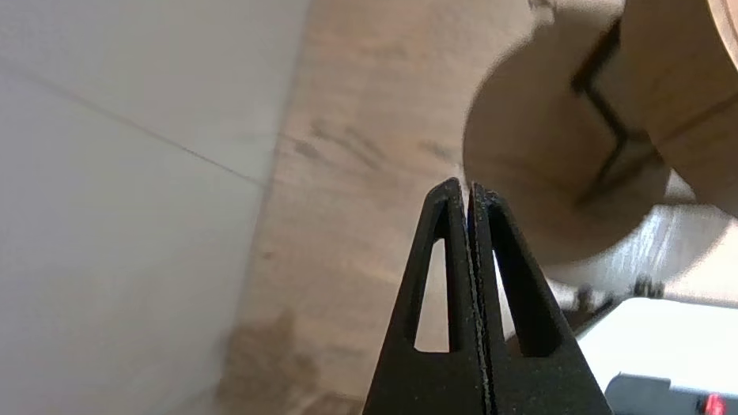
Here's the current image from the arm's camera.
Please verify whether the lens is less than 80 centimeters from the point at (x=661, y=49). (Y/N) Y.
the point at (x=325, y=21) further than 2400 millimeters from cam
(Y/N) N.
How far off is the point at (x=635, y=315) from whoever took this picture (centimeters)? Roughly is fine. Approximately 63 centimeters.
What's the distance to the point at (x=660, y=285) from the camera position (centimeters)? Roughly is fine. 84 centimeters or so.
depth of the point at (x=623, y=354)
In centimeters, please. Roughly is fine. The camera is 64 centimeters from the point at (x=623, y=354).
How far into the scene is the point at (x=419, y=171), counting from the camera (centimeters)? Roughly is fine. Looks like 91 centimeters.
